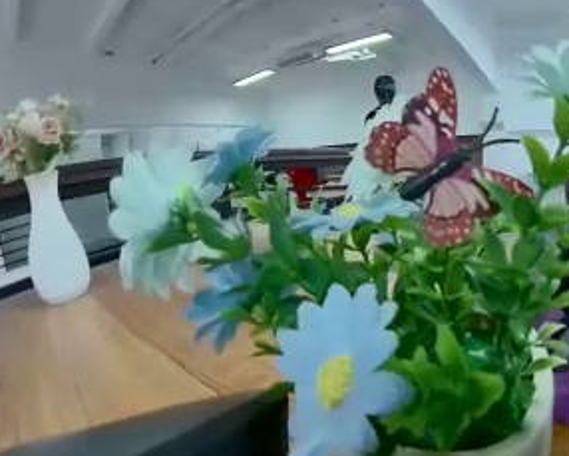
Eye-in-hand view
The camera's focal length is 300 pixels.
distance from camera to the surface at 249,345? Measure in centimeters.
30.0 cm.
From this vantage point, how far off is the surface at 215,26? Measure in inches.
173.1 in.
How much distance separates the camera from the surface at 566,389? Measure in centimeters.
11.1 cm.
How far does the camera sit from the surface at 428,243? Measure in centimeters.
8.6 cm.
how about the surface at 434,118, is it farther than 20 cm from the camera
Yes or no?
No.
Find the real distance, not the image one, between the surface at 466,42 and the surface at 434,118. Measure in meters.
3.510 m.
